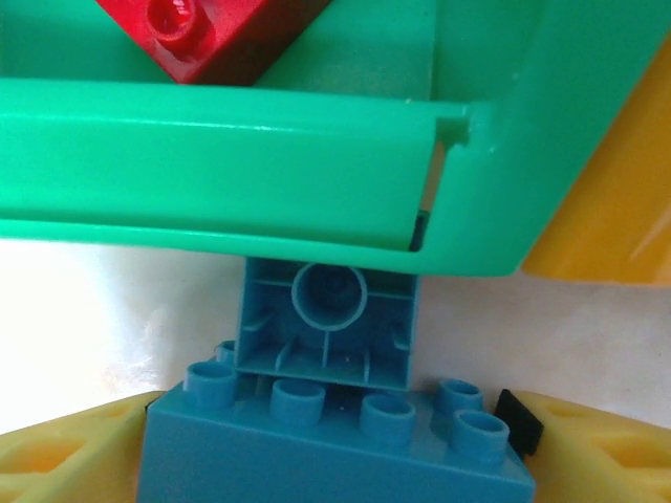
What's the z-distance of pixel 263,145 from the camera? Approx. 0.050 meters.
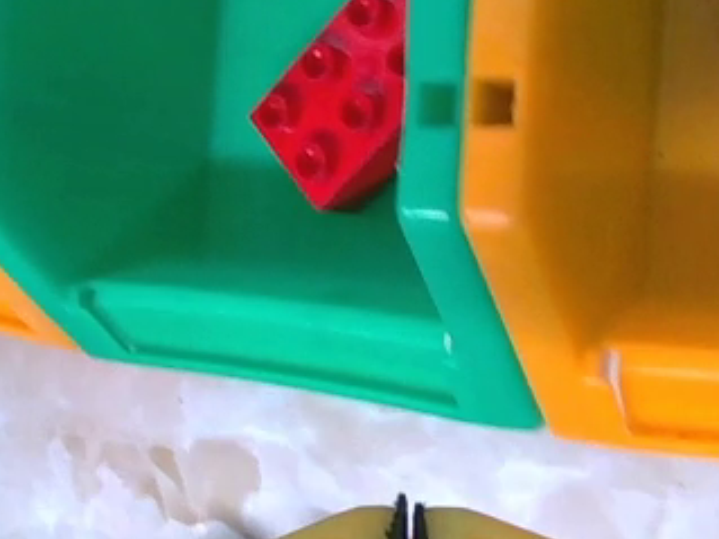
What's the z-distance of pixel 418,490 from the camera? Approx. 0.220 meters.
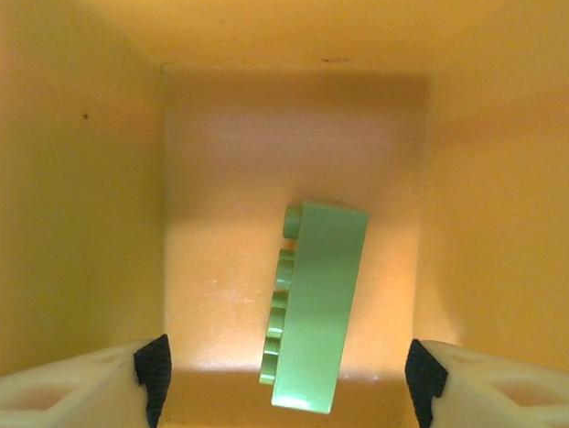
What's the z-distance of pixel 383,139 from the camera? Approx. 0.134 meters.
